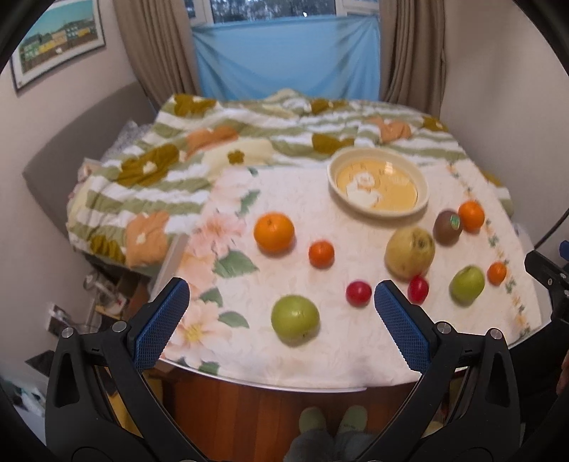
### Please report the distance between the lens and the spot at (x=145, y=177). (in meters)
0.821

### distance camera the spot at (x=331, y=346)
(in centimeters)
22.3

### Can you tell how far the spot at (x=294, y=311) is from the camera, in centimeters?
21.4

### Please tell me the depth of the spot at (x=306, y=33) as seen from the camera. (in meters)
1.081

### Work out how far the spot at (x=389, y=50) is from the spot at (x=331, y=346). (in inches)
61.6

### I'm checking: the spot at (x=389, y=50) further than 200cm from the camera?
no

